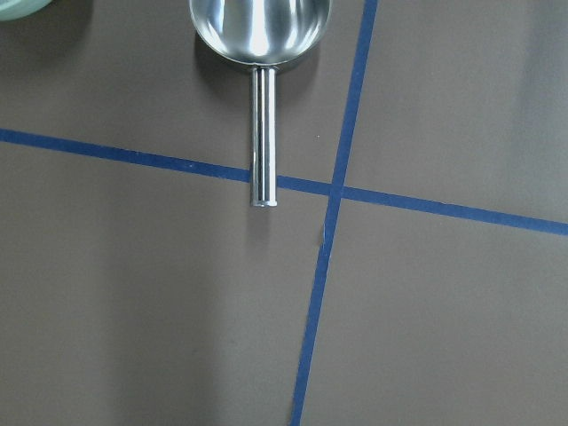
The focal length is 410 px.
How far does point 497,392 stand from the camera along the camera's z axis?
35.3 centimetres

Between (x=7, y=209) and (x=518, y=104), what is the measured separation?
419mm

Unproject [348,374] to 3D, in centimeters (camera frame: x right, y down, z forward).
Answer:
(5.3, 13.7, 34.7)

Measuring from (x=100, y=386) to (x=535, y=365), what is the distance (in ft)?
1.211

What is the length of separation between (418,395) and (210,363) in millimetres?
179

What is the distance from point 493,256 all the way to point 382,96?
6.40 inches

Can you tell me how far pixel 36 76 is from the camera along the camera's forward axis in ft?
1.039

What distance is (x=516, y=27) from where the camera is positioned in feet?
1.076

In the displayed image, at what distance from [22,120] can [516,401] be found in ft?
1.543

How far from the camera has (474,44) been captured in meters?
0.328

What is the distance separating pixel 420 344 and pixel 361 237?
10.5 cm

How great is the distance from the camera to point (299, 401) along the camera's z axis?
34.7 cm

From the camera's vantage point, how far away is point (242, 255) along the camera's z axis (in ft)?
1.098

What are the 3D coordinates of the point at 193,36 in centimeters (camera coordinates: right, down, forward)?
(-7.1, -13.6, 31.8)

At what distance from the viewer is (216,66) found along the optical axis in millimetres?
321

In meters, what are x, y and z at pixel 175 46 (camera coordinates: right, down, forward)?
(-0.085, -0.128, 0.319)

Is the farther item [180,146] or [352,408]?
[352,408]

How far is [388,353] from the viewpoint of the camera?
0.346 meters

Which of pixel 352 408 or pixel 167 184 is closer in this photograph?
pixel 167 184

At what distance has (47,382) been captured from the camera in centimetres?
33.7

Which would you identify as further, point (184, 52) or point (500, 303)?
point (500, 303)
